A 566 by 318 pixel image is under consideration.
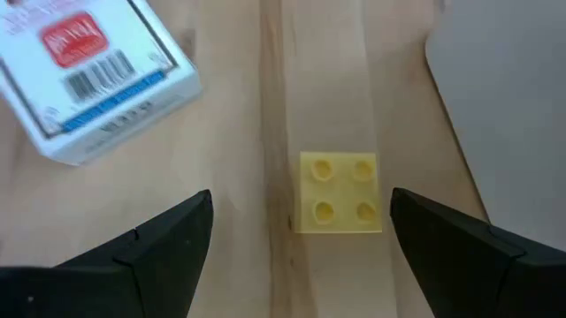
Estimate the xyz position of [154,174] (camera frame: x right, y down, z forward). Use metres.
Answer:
(-0.055, 0.007, 0.125)

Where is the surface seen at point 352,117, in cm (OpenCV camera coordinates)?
(3.5, -2.0, 14.1)

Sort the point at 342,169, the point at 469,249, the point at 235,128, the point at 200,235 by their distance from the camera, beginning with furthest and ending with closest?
the point at 235,128 > the point at 342,169 > the point at 200,235 > the point at 469,249

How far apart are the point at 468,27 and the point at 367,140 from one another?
6.2 centimetres

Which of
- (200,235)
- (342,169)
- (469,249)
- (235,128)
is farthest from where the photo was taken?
(235,128)

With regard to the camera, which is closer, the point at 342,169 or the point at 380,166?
the point at 342,169

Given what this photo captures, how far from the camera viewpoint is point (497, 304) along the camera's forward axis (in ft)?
0.203

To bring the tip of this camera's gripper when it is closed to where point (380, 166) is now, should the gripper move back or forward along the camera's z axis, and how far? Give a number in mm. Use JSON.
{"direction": "forward", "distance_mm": 27}

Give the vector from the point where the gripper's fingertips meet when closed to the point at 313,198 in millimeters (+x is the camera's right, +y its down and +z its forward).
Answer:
(2, -4, 1)

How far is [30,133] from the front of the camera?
105 millimetres

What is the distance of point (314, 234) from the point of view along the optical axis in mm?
126

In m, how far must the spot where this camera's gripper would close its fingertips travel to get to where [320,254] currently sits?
0.028

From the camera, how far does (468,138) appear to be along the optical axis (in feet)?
0.438

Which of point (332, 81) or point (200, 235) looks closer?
point (200, 235)

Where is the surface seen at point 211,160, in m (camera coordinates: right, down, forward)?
(-0.031, 0.001, 0.129)

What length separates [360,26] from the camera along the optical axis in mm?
154

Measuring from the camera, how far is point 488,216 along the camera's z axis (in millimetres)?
135

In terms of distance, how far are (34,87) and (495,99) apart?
0.179 meters

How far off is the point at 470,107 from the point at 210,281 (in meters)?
0.136

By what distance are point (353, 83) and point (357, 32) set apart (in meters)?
0.031

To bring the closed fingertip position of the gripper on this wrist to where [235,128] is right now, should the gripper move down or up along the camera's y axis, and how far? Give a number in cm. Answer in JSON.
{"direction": "up", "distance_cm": 3.3}

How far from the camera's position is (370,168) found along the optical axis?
0.114 metres

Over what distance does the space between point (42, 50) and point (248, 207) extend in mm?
102

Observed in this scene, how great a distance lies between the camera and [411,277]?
12.6 cm

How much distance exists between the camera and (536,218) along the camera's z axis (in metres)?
0.109

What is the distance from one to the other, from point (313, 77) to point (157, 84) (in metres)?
0.072

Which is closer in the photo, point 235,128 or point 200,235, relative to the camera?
point 200,235
